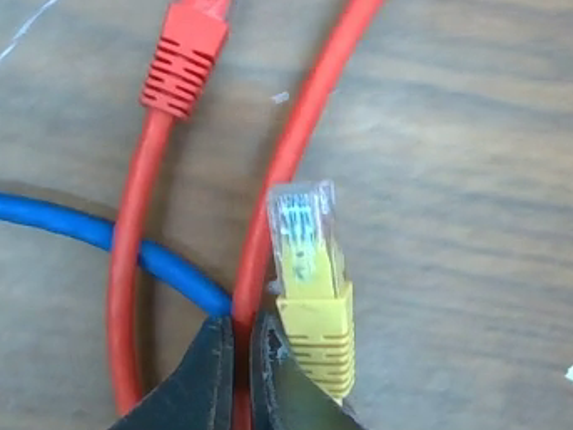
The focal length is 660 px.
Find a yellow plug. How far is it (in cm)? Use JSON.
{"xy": [306, 266], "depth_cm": 12.6}
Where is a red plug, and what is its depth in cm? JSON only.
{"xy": [202, 7], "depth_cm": 14.0}
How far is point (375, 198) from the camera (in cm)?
15.7
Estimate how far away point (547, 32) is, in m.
0.153
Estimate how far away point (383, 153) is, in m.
0.155
